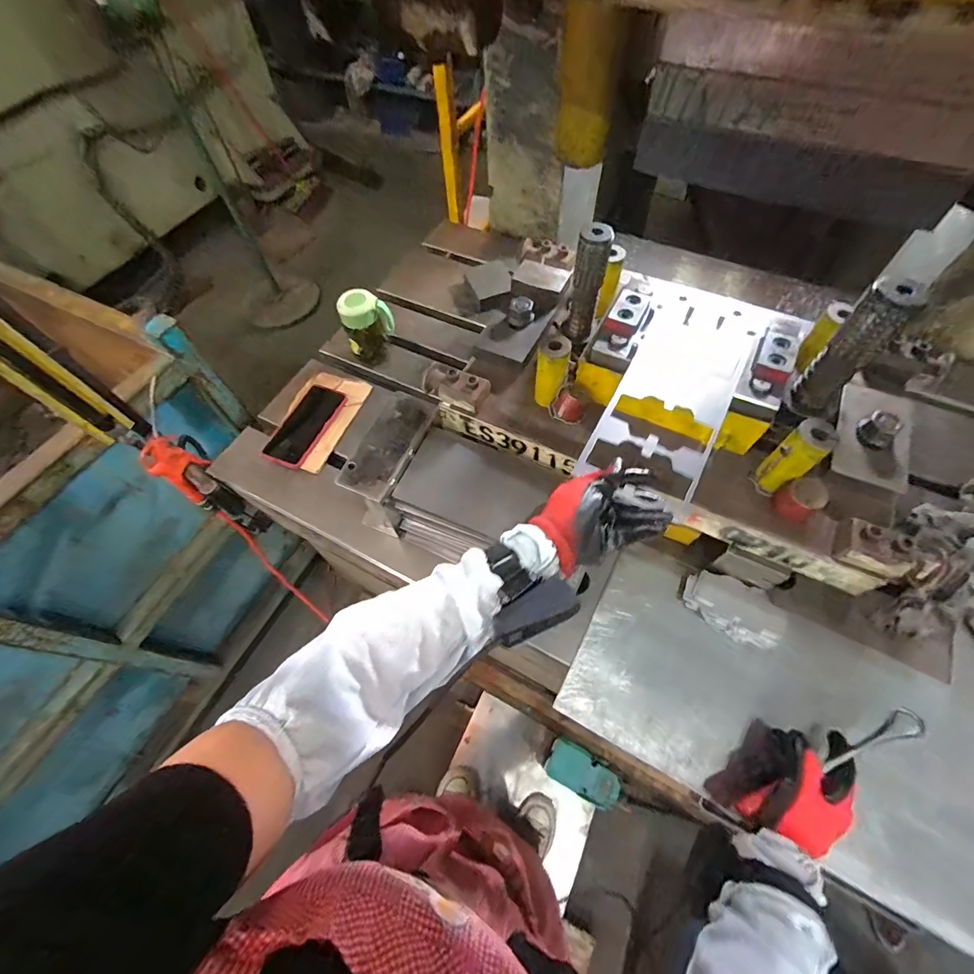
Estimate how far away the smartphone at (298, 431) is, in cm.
75.2
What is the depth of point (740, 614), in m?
0.557
